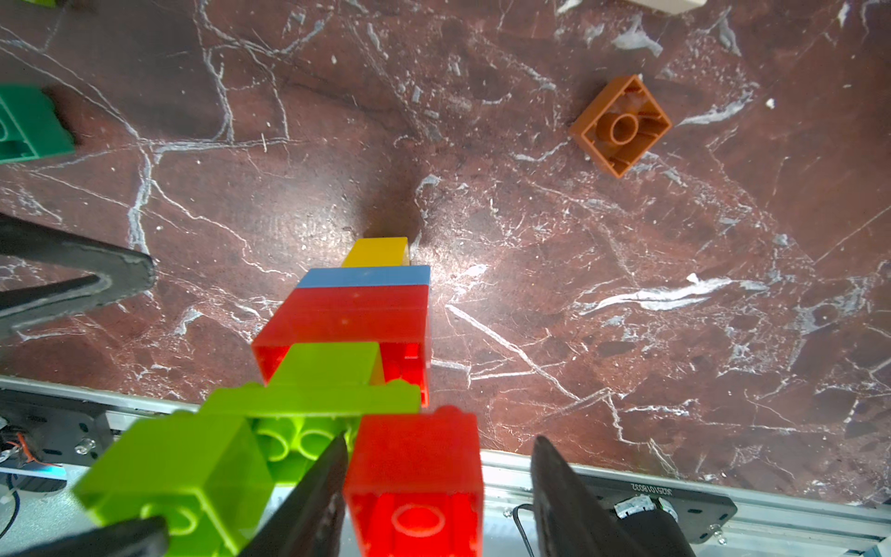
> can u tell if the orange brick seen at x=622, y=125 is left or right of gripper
right
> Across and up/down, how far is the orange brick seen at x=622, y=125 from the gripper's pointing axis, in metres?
0.091 metres to the right and 0.080 metres up
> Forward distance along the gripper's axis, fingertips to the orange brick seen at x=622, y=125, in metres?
0.111 metres
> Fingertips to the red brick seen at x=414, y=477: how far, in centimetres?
2.4 centimetres
